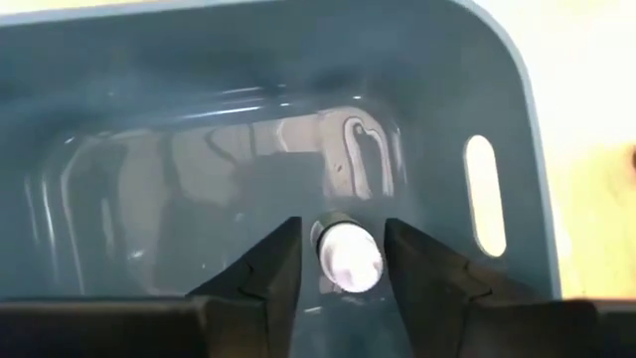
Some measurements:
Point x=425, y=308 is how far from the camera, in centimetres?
around 7.5 cm

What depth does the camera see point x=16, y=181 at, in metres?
around 0.105 m

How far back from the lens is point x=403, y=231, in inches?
around 3.7 in

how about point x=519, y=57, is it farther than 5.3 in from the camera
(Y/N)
N

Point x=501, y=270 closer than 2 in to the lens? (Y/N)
N

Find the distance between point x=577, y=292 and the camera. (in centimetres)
around 13.9 cm

